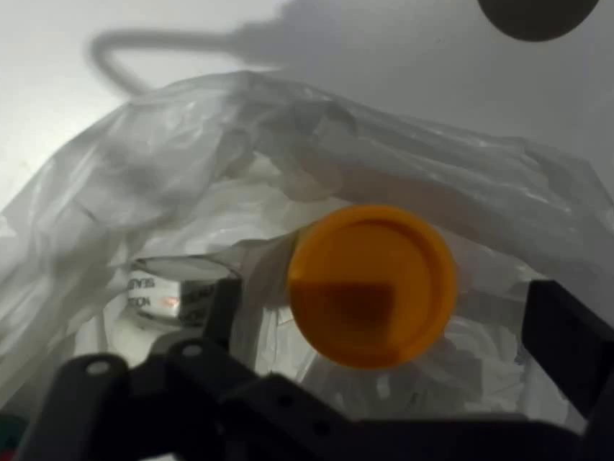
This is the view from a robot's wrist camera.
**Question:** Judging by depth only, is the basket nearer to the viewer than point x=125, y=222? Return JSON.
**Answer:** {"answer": null}

**Question:** Find the orange lid. Give the pixel, then the depth in millimetres. Return JSON.
**Answer:** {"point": [373, 287], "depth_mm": 161}

**Question:** For this image, determine the depth of point x=489, y=171. (in millimetres) Return JSON.
**Answer:** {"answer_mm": 153}

